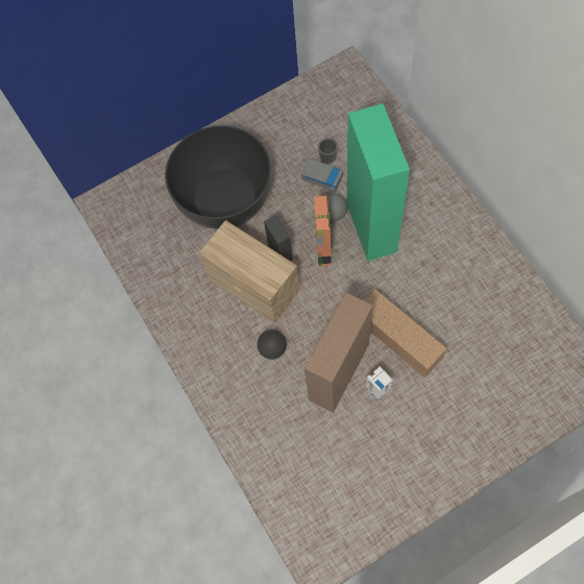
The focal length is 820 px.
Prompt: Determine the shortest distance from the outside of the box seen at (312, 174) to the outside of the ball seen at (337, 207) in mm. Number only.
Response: 18

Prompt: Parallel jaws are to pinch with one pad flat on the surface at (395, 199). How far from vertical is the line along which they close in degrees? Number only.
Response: 90

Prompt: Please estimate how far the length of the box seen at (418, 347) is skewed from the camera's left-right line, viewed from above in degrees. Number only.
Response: 44

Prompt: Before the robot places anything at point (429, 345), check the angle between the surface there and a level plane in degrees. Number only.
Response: 0

